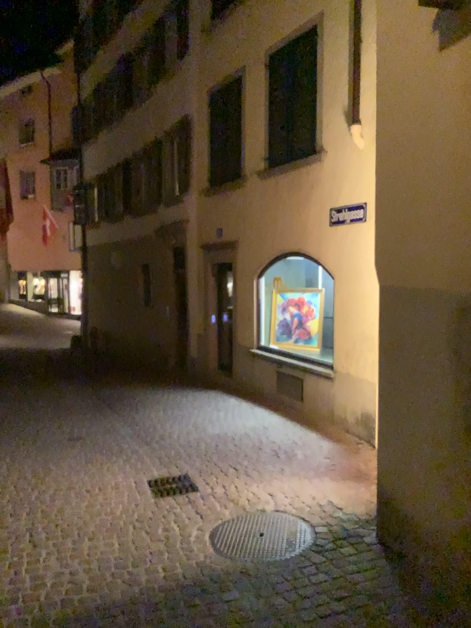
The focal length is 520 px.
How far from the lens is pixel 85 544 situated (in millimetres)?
3506

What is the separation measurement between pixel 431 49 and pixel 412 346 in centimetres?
164

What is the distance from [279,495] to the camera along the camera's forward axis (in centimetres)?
431

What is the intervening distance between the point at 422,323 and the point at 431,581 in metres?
1.42

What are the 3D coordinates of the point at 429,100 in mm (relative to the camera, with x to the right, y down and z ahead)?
(1056, -1119, 2844)

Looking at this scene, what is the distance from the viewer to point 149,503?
4227 millimetres

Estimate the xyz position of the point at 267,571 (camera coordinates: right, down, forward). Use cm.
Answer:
(20, 159, 315)

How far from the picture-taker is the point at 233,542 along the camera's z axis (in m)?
3.53

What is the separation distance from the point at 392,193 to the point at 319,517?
92.8 inches

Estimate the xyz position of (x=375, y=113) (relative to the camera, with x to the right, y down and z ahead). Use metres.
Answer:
(0.89, -1.23, 3.32)

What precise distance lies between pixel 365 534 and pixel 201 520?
1.19 metres

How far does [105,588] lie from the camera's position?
9.80 ft

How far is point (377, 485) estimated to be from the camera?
347 centimetres

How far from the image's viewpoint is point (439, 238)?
2.83m

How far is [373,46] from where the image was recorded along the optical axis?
3.39 metres

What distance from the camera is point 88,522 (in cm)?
385
